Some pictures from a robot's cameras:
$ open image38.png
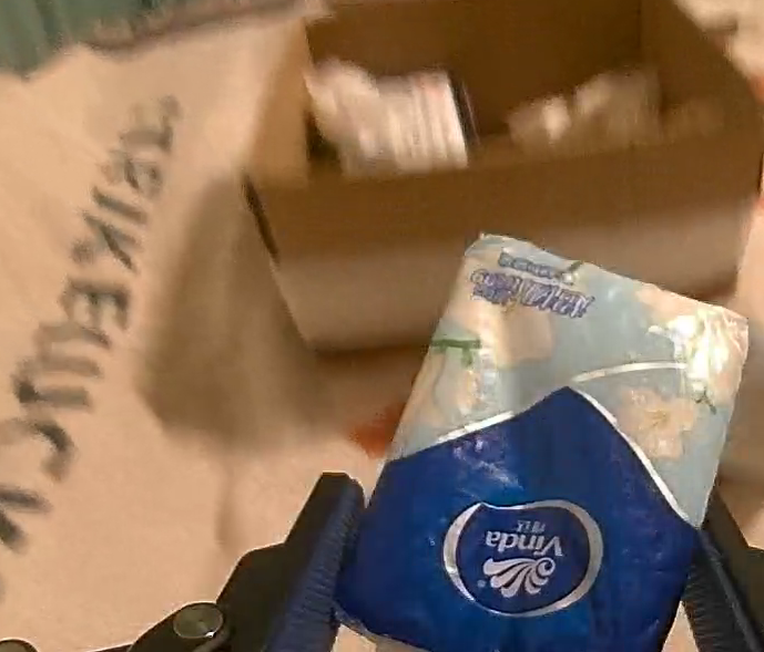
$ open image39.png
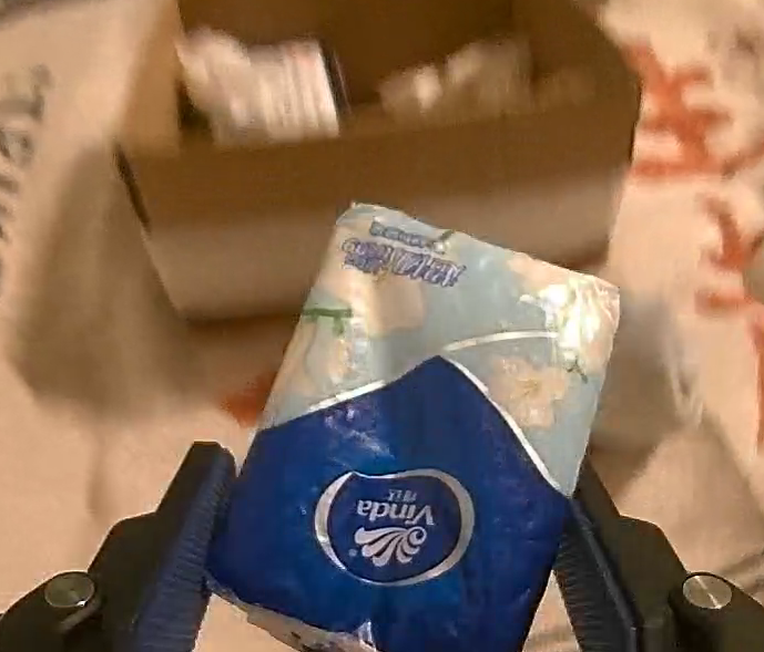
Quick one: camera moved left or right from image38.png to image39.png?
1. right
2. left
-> 1
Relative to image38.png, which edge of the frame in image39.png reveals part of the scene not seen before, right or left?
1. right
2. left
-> 1
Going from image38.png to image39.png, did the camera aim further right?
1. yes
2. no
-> 1
